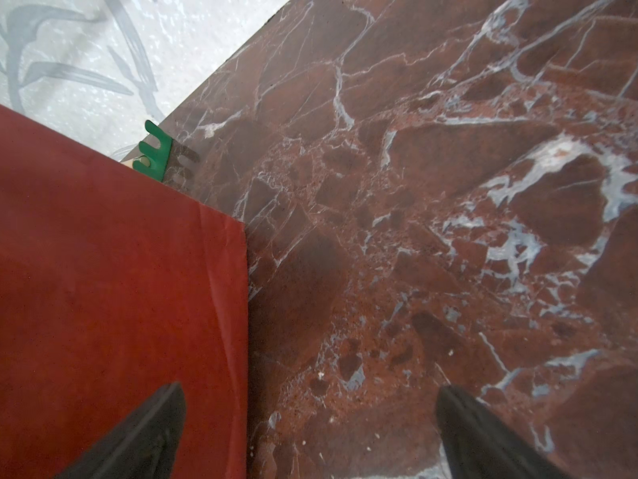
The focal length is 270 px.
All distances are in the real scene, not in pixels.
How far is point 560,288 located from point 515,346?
3.5cm

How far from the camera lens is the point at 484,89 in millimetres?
190

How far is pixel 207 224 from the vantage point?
0.219 metres

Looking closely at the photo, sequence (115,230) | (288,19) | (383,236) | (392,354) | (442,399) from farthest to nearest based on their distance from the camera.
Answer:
(288,19)
(383,236)
(392,354)
(115,230)
(442,399)

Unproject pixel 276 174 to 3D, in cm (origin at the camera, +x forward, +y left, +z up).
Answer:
(26.4, 4.2, 6.0)

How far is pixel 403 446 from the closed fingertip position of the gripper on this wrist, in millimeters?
97

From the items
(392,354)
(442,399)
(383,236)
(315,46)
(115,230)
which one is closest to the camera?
(442,399)

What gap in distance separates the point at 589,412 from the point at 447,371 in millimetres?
57

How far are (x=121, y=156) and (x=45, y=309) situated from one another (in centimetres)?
49.3

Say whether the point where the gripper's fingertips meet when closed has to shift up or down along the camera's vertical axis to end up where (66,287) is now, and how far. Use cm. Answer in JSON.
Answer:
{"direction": "up", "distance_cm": 3.2}

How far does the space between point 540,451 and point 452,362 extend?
0.153 ft

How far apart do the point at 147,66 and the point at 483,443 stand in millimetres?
522

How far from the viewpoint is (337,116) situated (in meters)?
0.246

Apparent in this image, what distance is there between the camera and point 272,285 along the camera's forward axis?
0.749 feet

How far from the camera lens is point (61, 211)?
0.120m

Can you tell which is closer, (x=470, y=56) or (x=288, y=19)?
(x=470, y=56)

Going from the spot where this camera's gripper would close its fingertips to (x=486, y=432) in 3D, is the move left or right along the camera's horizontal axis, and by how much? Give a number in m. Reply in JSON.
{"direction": "right", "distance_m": 0.046}

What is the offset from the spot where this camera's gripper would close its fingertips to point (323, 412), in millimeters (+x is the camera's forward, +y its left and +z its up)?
(84, -6, -56)

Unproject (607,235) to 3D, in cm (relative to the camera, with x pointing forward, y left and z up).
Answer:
(13.9, -14.3, 0.2)

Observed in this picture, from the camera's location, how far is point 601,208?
0.471ft

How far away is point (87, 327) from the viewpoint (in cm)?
11.7

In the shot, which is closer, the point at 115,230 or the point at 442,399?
the point at 442,399

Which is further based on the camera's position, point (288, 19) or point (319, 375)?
point (288, 19)

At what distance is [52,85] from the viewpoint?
1.235 ft

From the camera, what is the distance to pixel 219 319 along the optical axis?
204mm

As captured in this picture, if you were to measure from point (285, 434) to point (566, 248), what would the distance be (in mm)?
200

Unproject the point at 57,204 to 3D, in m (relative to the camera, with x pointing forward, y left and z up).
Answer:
(0.120, 0.122, 0.015)
